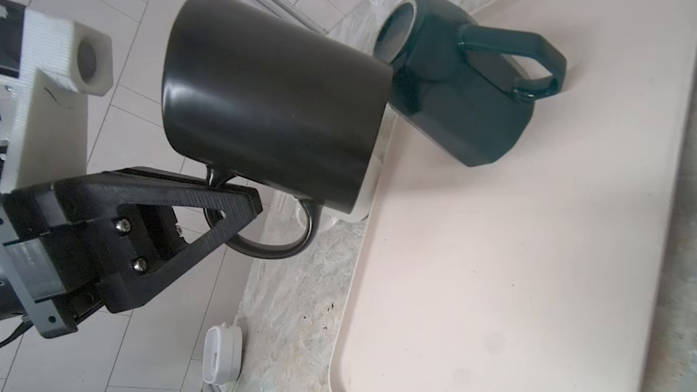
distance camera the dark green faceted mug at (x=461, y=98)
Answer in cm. About 24.7 centimeters.
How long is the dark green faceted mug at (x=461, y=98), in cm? About 12.7 centimeters.
